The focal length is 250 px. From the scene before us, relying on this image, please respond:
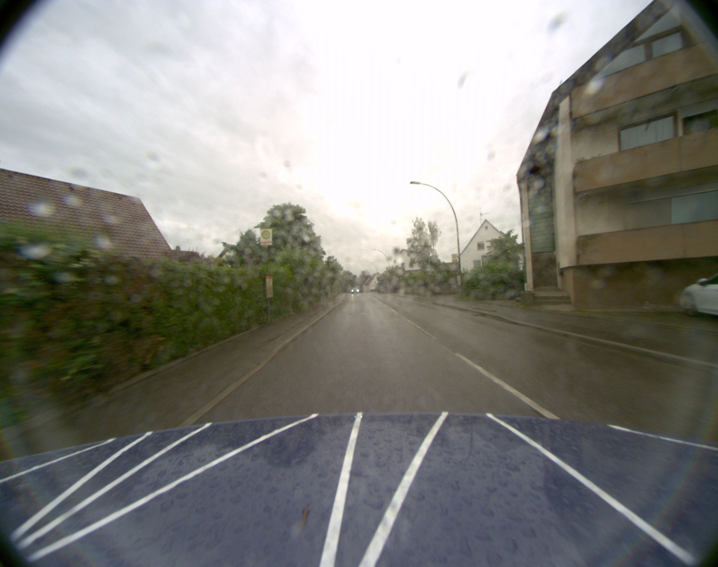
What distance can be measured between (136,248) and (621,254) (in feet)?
75.2

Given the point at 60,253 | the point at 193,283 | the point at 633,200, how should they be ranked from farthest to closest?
1. the point at 633,200
2. the point at 193,283
3. the point at 60,253

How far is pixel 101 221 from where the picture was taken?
14935 mm

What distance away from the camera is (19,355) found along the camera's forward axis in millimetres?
2737

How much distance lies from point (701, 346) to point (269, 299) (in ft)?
37.3

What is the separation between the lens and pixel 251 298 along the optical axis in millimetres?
8056

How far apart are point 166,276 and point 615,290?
14.1m

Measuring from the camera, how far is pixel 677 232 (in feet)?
25.9

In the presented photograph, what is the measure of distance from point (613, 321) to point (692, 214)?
196 inches

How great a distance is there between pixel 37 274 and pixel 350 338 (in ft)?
20.8

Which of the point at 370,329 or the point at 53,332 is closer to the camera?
the point at 53,332

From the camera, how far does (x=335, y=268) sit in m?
28.9

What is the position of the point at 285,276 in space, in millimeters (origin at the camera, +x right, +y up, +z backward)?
(-3326, 445, -11198)

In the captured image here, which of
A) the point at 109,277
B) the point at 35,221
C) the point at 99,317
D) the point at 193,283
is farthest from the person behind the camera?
the point at 35,221

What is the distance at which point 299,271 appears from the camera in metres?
15.1

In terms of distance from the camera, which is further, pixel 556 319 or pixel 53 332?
pixel 556 319

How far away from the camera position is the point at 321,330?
31.6 ft

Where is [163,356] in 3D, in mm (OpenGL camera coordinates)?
(-3564, -1260, -4554)

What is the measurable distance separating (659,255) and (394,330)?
29.0ft

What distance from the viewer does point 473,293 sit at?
18.9 meters

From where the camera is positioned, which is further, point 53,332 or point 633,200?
point 633,200

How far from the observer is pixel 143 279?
4205 millimetres

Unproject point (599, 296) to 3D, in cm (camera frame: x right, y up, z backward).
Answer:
(926, -41, -975)
